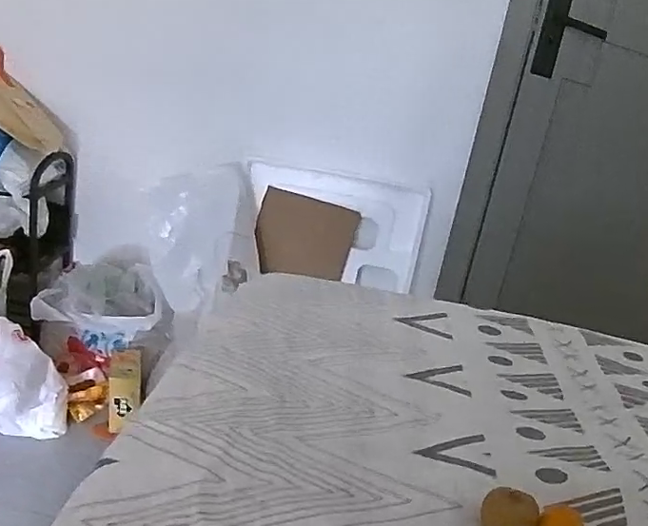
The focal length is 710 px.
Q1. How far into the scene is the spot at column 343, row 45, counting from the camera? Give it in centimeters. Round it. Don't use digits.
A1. one hundred sixty-nine centimetres

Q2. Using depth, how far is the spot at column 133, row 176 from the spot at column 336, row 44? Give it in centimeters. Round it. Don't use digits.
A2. sixty-two centimetres

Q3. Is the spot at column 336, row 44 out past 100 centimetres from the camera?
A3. yes

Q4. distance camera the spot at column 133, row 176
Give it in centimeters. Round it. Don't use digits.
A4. one hundred eighty-four centimetres

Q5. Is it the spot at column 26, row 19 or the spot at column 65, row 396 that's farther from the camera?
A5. the spot at column 26, row 19

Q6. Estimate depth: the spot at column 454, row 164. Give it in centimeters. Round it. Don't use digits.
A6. one hundred seventy-five centimetres

